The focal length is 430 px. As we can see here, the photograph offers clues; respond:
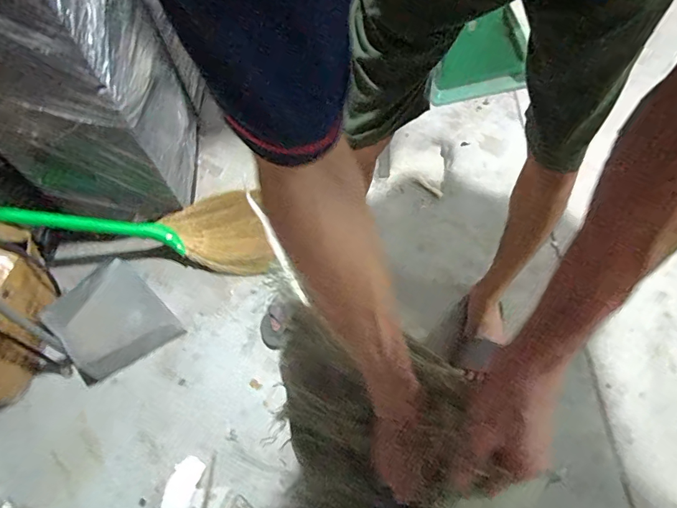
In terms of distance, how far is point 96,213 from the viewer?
1282 mm

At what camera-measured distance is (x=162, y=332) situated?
1.11 m

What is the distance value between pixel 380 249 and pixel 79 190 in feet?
3.83

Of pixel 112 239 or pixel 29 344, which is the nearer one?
pixel 29 344

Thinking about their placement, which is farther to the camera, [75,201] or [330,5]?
[75,201]

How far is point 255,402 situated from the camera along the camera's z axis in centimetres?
100.9

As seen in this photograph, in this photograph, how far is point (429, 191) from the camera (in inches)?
49.60

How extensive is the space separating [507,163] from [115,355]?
1168mm

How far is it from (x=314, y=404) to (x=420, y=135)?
41.31 inches

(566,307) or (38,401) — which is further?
(38,401)

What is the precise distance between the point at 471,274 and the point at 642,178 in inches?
31.34

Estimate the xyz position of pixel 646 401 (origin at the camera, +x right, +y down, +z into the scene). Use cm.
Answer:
(68.2, 32.6, 96.2)

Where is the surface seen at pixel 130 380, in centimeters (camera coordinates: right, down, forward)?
(-50.6, 30.8, 105.4)

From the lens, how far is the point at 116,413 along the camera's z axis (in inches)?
40.21

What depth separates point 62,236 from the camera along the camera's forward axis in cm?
119.7

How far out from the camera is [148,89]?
1.07 metres

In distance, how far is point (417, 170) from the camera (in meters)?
1.31

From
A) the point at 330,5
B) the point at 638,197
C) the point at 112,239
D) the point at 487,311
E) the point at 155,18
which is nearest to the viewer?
the point at 330,5

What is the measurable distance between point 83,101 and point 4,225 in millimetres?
388

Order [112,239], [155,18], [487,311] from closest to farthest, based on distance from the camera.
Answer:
1. [487,311]
2. [155,18]
3. [112,239]

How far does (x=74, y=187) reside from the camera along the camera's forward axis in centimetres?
120.6

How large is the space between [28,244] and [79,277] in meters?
0.18

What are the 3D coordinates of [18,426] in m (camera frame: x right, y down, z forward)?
(-0.752, 0.406, 1.019)
